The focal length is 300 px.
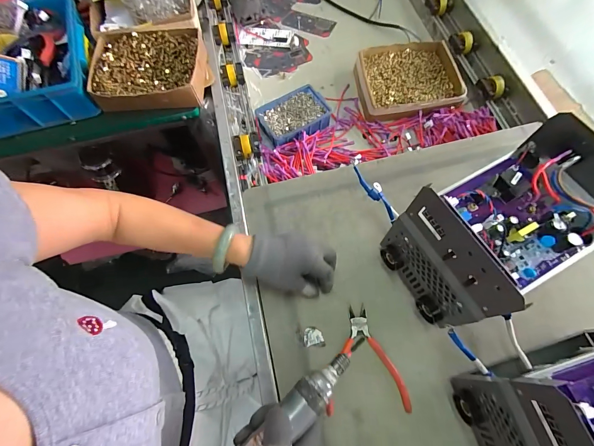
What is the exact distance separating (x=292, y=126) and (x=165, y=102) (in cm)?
26.0

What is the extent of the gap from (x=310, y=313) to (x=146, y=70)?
59.0cm

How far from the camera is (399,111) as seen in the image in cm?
66.3

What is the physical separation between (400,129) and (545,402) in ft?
1.780

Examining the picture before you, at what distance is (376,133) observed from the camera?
68.0cm

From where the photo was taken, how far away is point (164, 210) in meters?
0.413

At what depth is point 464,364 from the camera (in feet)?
1.393

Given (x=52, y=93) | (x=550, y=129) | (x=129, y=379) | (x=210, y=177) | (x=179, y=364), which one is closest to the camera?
(x=129, y=379)

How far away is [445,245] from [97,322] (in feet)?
1.158

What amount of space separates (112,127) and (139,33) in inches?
8.13

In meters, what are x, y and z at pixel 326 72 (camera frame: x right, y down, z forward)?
(0.075, -0.380, 0.761)

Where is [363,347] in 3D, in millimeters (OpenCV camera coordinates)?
(97, 181, 437)

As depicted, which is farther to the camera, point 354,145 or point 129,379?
point 354,145

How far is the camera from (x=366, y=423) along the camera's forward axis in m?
0.401

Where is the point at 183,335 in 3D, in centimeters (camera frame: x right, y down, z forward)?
(-18.6, 18.3, 49.0)

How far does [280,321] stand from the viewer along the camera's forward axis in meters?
0.458

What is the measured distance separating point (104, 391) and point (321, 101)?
625mm

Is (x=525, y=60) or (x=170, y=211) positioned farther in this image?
(x=525, y=60)

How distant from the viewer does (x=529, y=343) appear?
1.451 ft

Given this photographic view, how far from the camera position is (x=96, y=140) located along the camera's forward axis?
2.186 feet

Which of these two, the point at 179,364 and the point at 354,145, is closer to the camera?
the point at 179,364

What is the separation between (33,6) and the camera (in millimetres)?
642

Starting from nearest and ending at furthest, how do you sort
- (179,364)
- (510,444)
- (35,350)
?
(35,350) → (510,444) → (179,364)
